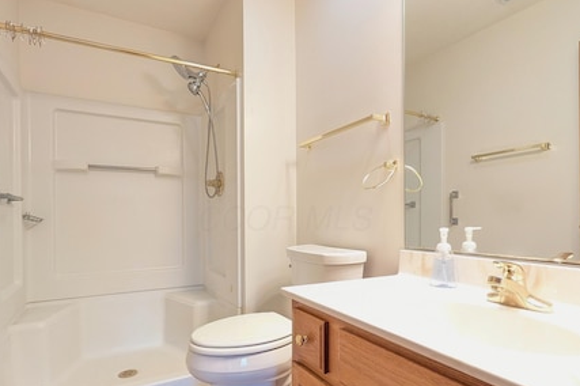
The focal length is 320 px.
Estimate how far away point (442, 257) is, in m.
0.977
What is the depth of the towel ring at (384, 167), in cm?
126.5
